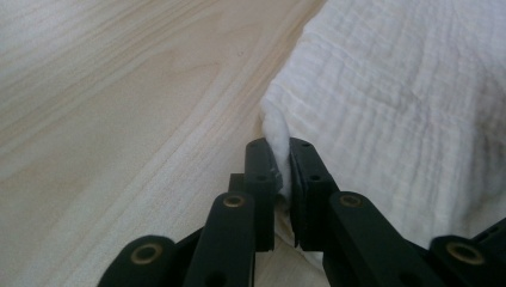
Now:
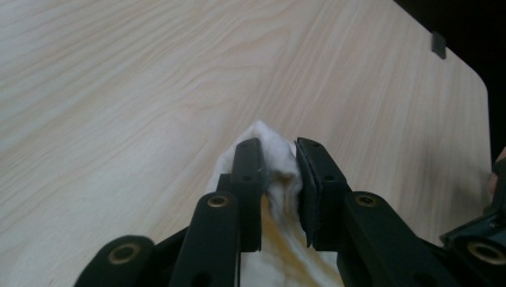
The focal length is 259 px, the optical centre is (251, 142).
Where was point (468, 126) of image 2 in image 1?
out of view
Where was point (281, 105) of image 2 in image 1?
out of view
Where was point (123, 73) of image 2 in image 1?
out of view
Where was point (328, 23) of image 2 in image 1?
out of view
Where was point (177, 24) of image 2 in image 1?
out of view
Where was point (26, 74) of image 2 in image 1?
out of view
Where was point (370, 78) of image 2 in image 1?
out of view
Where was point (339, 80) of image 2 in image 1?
out of view
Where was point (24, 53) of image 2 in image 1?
out of view
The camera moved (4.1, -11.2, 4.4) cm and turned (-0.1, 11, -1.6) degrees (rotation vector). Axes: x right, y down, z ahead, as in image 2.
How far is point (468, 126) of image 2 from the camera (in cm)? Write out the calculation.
Same point in image 1: out of view, so can't triangulate
Depth ≈ 27.0 cm
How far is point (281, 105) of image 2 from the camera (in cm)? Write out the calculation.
Same point in image 1: out of view, so can't triangulate
Depth ≈ 17.6 cm
